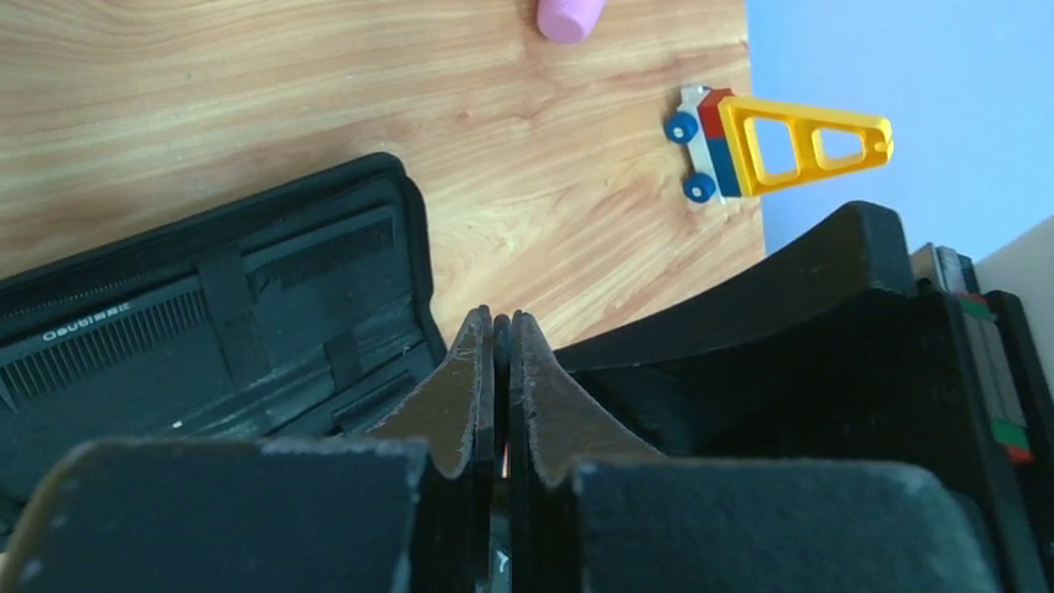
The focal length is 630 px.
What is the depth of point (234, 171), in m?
0.302
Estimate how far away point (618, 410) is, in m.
0.159
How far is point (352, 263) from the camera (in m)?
0.328
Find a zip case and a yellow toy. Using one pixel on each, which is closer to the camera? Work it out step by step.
Zip case: at (239, 326), depth ~ 29.2 cm
Yellow toy: at (707, 126), depth ~ 54.8 cm
Comparison: 29.2 < 54.8
Closer to the camera: zip case
